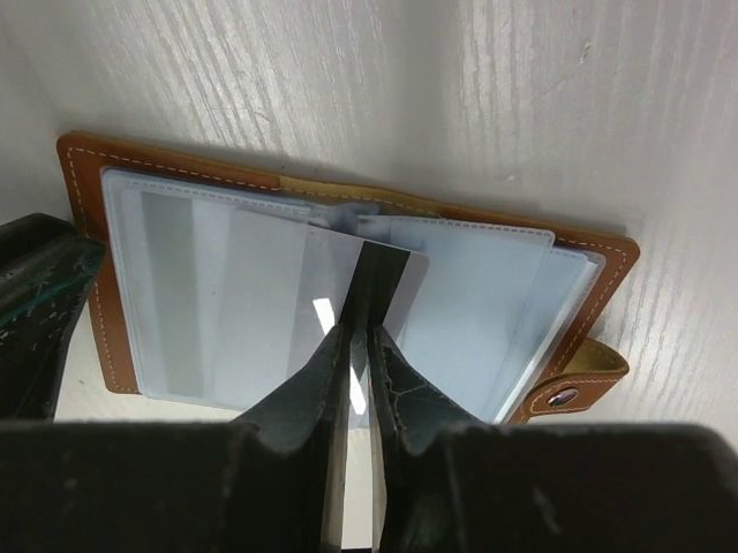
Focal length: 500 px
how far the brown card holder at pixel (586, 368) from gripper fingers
It measures 86 millimeters.
